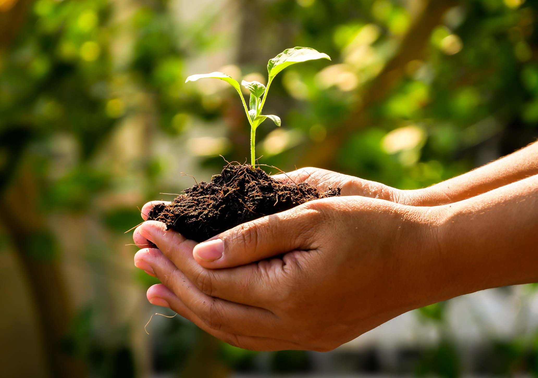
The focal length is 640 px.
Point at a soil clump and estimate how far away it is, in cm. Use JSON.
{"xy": [233, 201], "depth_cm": 33.9}
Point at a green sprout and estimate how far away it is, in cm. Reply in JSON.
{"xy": [261, 89], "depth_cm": 36.3}
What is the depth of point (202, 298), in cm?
32.5
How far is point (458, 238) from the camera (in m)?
0.311
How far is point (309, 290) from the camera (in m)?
0.305
